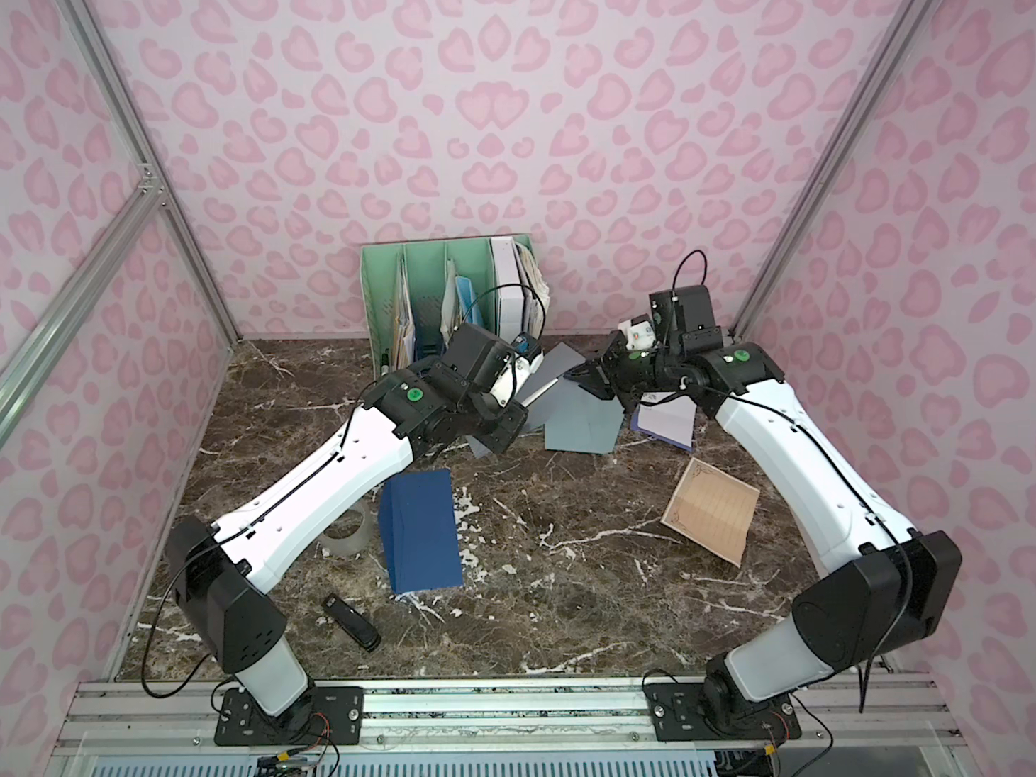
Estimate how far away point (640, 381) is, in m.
0.670
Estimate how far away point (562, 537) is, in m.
0.921
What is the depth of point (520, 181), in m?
0.997
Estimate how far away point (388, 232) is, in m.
1.075
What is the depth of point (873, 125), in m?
0.868
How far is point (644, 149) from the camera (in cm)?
95.5
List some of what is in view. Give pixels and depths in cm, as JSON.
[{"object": "dark blue envelope", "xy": [420, 539], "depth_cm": 92.1}, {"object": "cream lined letter paper", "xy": [708, 506], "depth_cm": 95.6}]
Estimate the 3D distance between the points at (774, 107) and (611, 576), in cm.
83.0
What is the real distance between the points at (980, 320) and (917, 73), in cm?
38.4
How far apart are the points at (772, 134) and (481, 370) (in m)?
0.765
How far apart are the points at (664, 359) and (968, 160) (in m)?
0.517
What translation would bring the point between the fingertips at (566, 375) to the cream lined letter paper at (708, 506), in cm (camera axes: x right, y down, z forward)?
28.9, 23.5, 16.5
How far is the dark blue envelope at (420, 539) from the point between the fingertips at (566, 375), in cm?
38.6
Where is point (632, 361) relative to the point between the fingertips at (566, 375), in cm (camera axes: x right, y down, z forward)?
6.1, -1.7, -11.0
